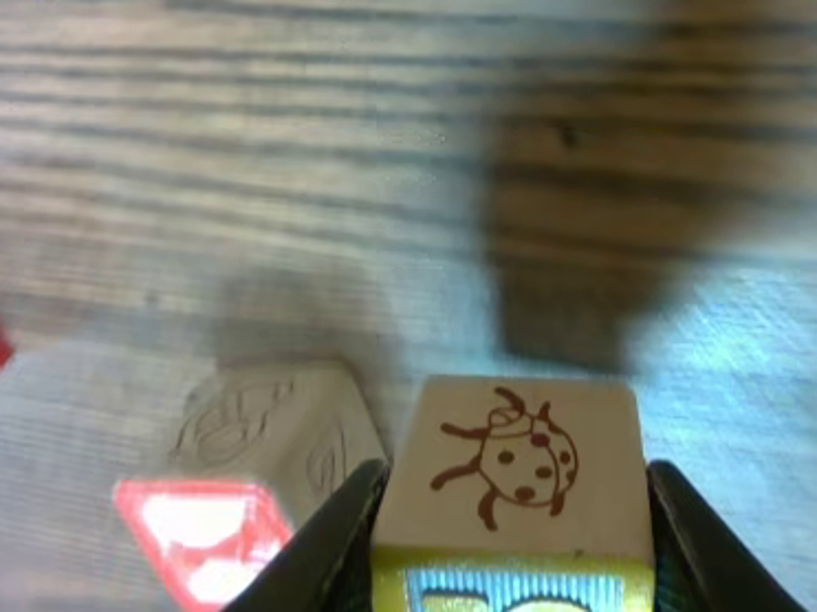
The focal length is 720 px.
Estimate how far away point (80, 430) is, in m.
0.155
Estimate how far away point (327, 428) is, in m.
0.122
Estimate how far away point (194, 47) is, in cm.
10.6
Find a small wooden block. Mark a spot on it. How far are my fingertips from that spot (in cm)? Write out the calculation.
Where the fingertips would meet: at (509, 501), depth ≈ 9.5 cm
Small wooden block: at (509, 540), depth ≈ 7.5 cm
Ahead = object depth − fingertip depth = 7.5 − 9.5 = -2.0 cm
Right of the fingertips ≈ 0.0 cm
Down from the fingertips ≈ -0.3 cm
Straight-line distance = √(ahead² + right² + down²) = √((-2.0)² + 0.0² + (-0.3)²) = 2.0 cm
